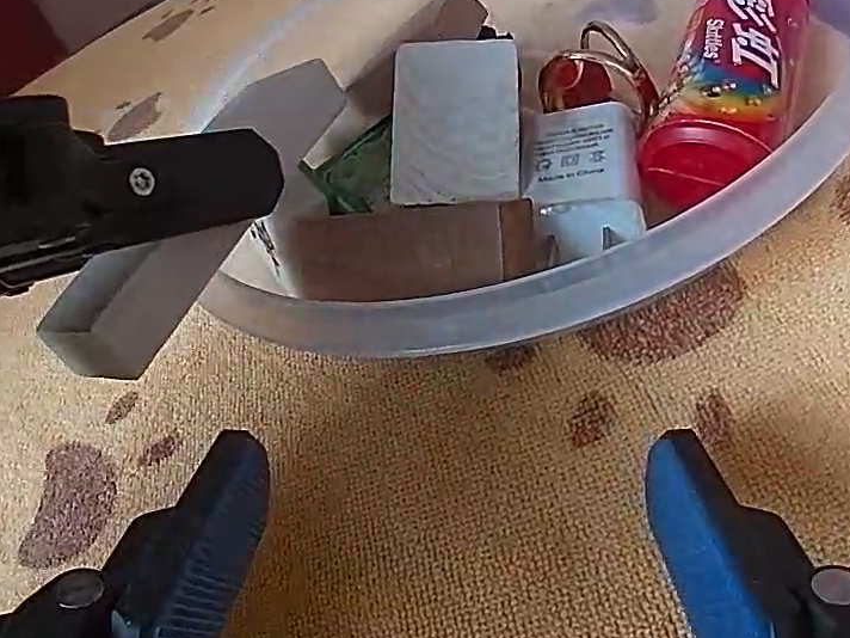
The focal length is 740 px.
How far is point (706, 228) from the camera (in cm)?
12.7
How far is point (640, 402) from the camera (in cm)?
14.7
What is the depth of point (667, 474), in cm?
10.6
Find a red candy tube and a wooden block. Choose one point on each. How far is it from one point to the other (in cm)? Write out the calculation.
Red candy tube: at (726, 112), depth: about 15.4 cm
Wooden block: at (454, 106), depth: about 17.3 cm
Gap across the image: about 6.1 cm
Depth gap = 17.3 - 15.4 = 1.9 cm
Straight-line distance = sqrt(gap across the image^2 + depth gap^2) = sqrt(6.1^2 + 1.9^2) = 6.4 cm
